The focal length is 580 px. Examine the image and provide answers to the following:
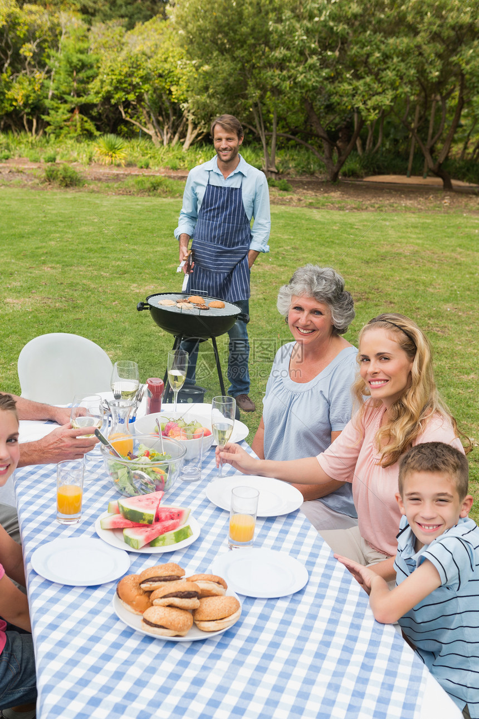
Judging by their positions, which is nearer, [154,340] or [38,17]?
[154,340]

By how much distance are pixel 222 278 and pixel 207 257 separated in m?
0.22

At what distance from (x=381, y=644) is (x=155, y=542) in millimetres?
655

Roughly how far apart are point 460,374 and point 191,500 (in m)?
4.95

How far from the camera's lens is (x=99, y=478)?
2062 mm

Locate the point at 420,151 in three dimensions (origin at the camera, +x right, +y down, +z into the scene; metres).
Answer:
(6.25, -7.15, 20.12)

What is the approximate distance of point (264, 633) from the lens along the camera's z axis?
1380mm

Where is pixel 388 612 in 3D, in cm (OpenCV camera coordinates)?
(37, 63, 146)

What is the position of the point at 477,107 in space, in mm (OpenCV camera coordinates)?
(6050, -6390, 14844)

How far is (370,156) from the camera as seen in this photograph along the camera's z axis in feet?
60.4

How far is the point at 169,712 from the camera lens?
115cm

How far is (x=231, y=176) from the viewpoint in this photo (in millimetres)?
5020

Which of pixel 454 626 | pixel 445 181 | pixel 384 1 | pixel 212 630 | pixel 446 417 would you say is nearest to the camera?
pixel 212 630

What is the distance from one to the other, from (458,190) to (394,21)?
5.33m

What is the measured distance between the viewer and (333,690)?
124 cm

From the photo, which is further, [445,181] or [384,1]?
[445,181]

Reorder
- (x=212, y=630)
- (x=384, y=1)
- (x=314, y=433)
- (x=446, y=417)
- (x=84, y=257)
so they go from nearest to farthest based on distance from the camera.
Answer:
(x=212, y=630) < (x=446, y=417) < (x=314, y=433) < (x=84, y=257) < (x=384, y=1)

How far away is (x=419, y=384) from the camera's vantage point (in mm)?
2172

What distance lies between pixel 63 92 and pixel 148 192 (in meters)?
7.60

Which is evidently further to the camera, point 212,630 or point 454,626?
point 454,626

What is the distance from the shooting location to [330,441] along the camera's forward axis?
2855 millimetres

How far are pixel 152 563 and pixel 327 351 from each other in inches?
62.7

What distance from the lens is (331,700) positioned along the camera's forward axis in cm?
122
